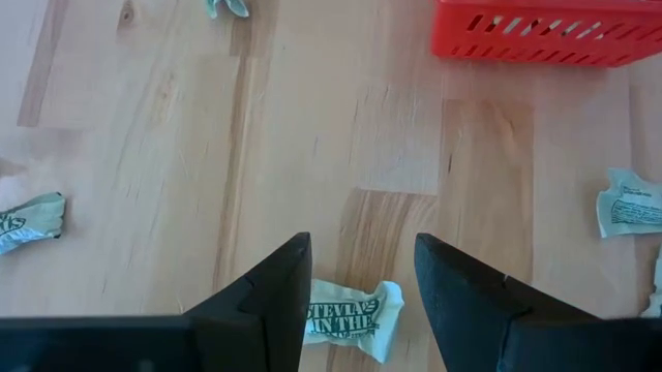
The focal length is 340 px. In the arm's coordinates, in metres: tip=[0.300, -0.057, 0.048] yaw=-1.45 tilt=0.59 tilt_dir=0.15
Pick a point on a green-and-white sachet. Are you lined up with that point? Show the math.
Green-and-white sachet: pixel (351, 316)
Going straight down, the gripper lands at: (358, 255)
Error right in the picture: about -0.004 m
Error up in the picture: about -0.026 m
Picture right, in the arm's axes = (cos(yaw), sin(yaw)) = (cos(-1.45), sin(-1.45)) = (0.121, -0.993)
Picture up, in the arm's axes = (-sin(yaw), cos(yaw)) = (0.993, 0.121)
Move = error right * picture right + error up * picture up = -0.004 * (0.121, -0.993) + (-0.026) * (0.993, 0.121) = (-0.026, 0.001) m
Target = tip + move = (0.300, -0.057) + (-0.026, 0.001) = (0.274, -0.056) m
Length of the move = sqrt((-0.026)^2 + 0.001^2) = 0.026 m
Lined up (within 0.02 m)? 0.026 >= 0.02, so no
